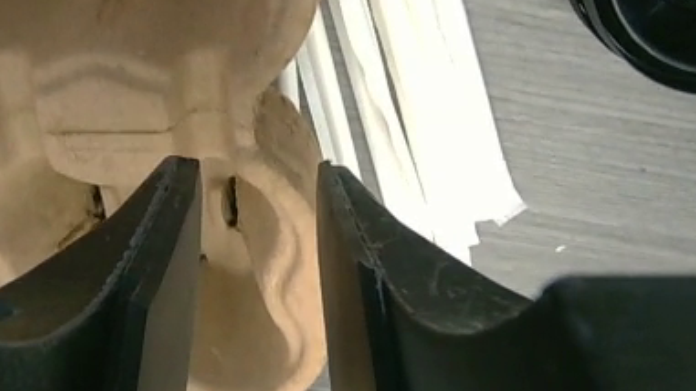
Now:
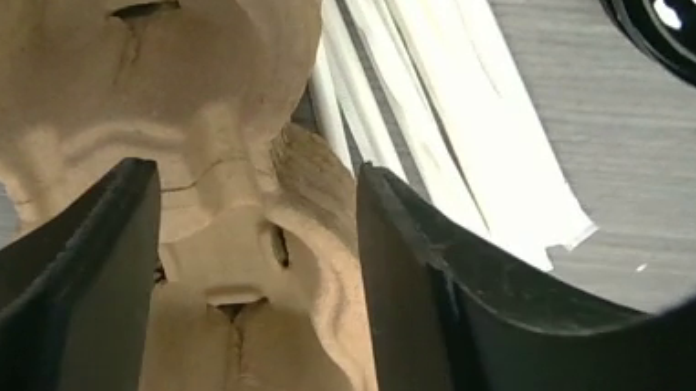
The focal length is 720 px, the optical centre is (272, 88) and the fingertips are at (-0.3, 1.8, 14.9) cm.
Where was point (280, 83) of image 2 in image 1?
[279, 37]
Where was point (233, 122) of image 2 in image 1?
[218, 72]
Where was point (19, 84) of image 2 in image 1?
out of view
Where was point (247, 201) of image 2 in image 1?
[214, 154]
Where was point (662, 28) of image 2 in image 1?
[620, 14]
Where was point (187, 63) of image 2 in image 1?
[176, 6]
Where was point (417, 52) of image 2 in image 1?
[381, 15]
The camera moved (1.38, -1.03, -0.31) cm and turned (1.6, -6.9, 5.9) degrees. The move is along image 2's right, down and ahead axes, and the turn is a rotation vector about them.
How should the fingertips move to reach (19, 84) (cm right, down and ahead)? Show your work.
Match in image 1: out of view, so can't triangulate
Depth ≈ 18.5 cm
Right of the camera = (x - centre x) · depth / focal length = (19 - 272) · 18.5 / 720 = -6.5 cm
Down from the camera = (y - centre y) · depth / focal length = (84 - 88) · 18.5 / 720 = -0.1 cm
Offset = (right, down, depth) - fingertips = (-6.5, -0.1, 18.5) - (-0.3, 1.8, 14.9) = (-6.2, -1.9, 3.6) cm
Would closing now pinch that exact spot? no
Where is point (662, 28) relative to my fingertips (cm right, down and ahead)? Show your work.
Match in image 1: (620, 14)
Lens distortion: small
With the camera's turn undone = (620, 14) rotated by (-1.6, 6.9, -5.9) degrees = (723, -12)
Parallax in x = 723 - 662 = 61 px
Pixels from centre = 723 - 272 = 451 px
Depth = (focal length · move right - pixels from centre · move ahead) / parallax = (720 · 1.38 - 451 · (-0.31)) / 61 = (993.6 - (-139.81)) / 61 = 1133.41 / 61 = 18.6 cm
Right of the camera = (x - centre x) · depth / focal length = (662 - 272) · 18.6 / 720 = 10.1 cm
Down from the camera = (y - centre y) · depth / focal length = (28 - 88) · 18.6 / 720 = -1.6 cm
Offset = (right, down, depth) - fingertips = (10.1, -1.6, 18.6) - (-0.3, 1.8, 14.9) = (10.4, -3.4, 3.7) cm
Would closing now pinch that exact spot? no
